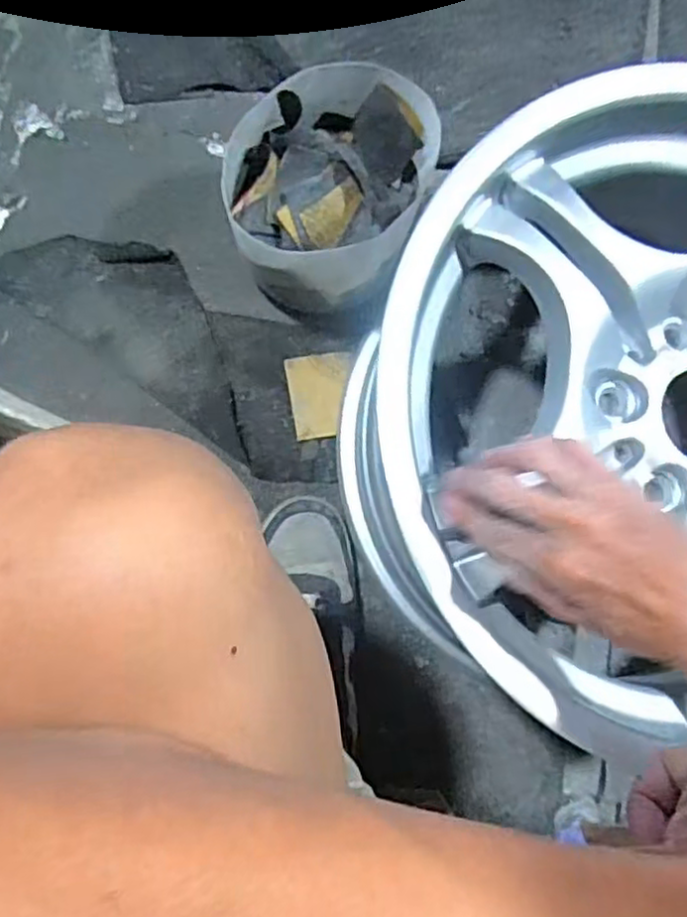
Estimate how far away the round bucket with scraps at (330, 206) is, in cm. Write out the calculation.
Opposite edges: (330, 63), (330, 319)
Real span ~ 22.0 cm
Span in pixels = 319 - 63 = 256 px
Focal length ~ 700 px
Distance from the camera = focal length * real span / span in pixels = 700 * 22.0 / 256 = 60.2 cm
